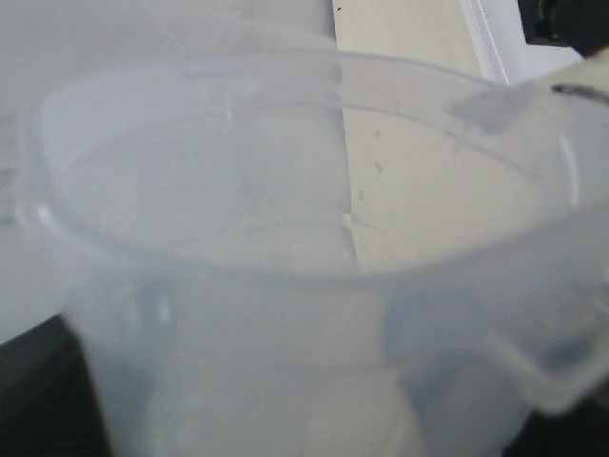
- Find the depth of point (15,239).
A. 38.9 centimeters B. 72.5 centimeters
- A. 38.9 centimeters
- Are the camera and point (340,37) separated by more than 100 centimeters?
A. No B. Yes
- A. No
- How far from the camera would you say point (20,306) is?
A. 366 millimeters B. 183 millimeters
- A. 366 millimeters
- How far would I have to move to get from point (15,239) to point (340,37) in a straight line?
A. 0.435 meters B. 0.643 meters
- A. 0.435 meters
